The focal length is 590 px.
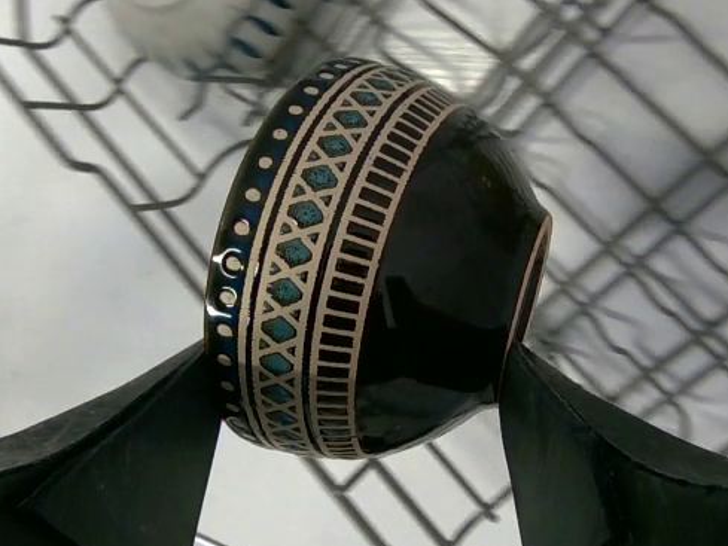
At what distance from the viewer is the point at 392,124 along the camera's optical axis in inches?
4.84

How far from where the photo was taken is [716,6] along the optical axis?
0.780 ft

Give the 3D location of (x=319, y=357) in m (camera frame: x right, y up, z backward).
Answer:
(-0.009, -0.017, -0.117)

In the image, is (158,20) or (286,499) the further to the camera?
(286,499)

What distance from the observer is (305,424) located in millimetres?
125

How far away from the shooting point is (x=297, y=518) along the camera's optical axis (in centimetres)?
42.2

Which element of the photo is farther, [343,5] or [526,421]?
[343,5]

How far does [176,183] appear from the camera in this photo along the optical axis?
0.41m

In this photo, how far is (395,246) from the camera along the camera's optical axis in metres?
0.12

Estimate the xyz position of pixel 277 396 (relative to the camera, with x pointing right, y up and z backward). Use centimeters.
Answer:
(-1.8, -2.6, -12.2)

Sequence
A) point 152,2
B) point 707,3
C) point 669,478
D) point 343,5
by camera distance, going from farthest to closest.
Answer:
point 343,5, point 152,2, point 707,3, point 669,478

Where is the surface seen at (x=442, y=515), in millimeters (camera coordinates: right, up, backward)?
(49, -151, -360)

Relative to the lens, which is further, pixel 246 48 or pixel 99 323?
pixel 99 323

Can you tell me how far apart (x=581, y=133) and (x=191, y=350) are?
8.46 inches

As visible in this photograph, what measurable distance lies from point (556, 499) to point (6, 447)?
85 mm

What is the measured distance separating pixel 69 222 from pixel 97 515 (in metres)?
0.44

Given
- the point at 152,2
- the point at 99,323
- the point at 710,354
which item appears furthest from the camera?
the point at 99,323

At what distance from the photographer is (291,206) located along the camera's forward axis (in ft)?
0.38

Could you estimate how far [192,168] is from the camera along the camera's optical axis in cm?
39.8

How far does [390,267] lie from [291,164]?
1.13 inches

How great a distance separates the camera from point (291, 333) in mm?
116

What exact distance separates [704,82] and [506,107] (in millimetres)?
86

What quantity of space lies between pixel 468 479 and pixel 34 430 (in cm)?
29.6
